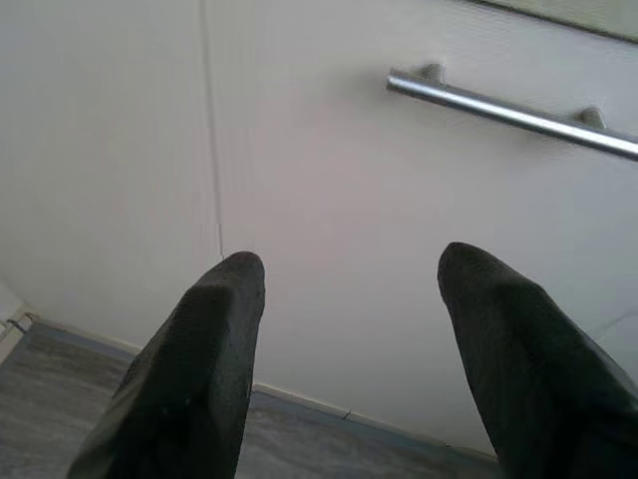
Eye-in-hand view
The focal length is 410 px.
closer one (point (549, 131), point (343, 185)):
point (549, 131)
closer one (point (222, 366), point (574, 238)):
point (222, 366)
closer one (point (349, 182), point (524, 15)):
point (524, 15)
